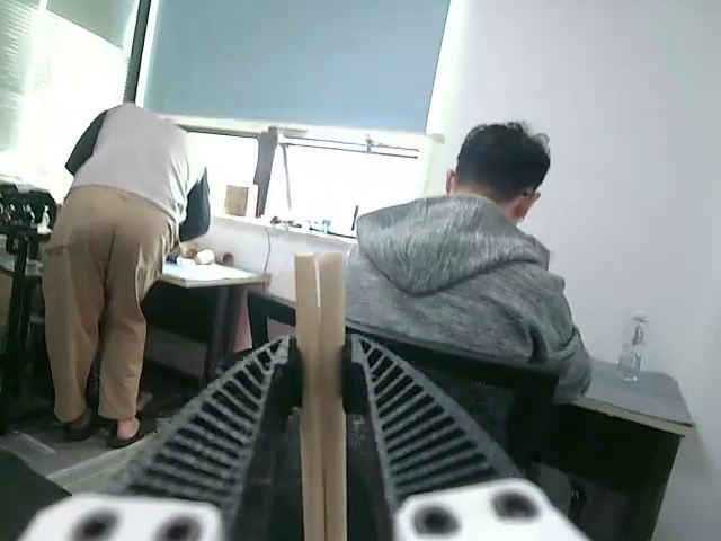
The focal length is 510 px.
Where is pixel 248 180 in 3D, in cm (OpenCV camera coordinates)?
(-52.0, -40.7, 250.9)

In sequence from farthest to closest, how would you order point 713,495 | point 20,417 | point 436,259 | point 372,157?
point 372,157, point 20,417, point 713,495, point 436,259

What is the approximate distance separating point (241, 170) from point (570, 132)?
1.510m

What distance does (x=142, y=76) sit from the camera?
2737 mm

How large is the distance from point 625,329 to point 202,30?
2.315 metres

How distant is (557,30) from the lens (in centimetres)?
177.7

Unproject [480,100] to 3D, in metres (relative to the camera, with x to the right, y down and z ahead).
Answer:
(0.466, -0.601, 1.893)

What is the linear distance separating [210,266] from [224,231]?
0.939 ft

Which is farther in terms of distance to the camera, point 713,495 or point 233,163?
point 233,163

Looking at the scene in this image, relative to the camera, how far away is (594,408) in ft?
4.264

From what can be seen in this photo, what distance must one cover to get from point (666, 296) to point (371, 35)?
4.852ft

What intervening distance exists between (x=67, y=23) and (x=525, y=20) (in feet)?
7.281

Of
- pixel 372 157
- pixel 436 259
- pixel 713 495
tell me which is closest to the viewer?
pixel 436 259

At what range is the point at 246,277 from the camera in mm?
2218

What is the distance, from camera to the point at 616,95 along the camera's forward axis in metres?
1.679

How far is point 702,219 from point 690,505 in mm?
868

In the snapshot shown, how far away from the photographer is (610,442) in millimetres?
1360

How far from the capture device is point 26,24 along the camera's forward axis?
2431 mm

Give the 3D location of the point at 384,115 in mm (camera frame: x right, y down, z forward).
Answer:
(125, -609, 2102)

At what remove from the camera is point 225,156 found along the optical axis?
257.2 centimetres

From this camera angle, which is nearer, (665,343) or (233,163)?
(665,343)

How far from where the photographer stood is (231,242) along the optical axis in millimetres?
2487

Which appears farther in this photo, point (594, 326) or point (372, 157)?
point (372, 157)
